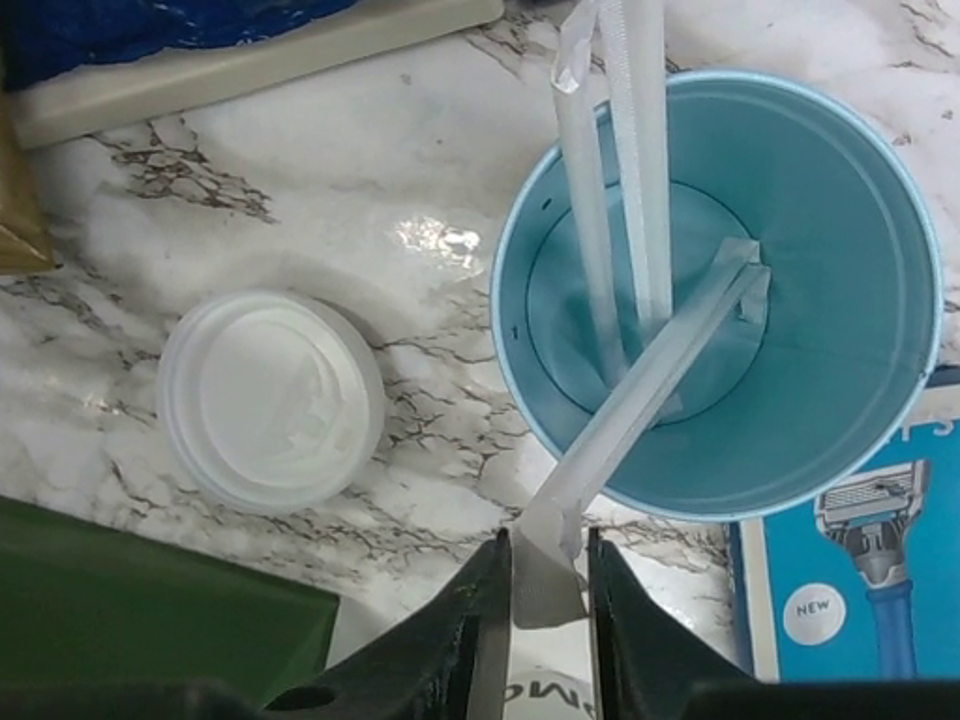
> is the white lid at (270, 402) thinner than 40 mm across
No.
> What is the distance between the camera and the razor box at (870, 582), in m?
Roughly 0.319 m from the viewpoint.
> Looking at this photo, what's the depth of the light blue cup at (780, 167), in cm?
The light blue cup at (780, 167) sits about 21.4 cm away.
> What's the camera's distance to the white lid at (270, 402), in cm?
Its depth is about 30.8 cm.
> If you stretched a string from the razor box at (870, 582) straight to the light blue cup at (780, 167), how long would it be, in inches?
It comes to 7.4 in.
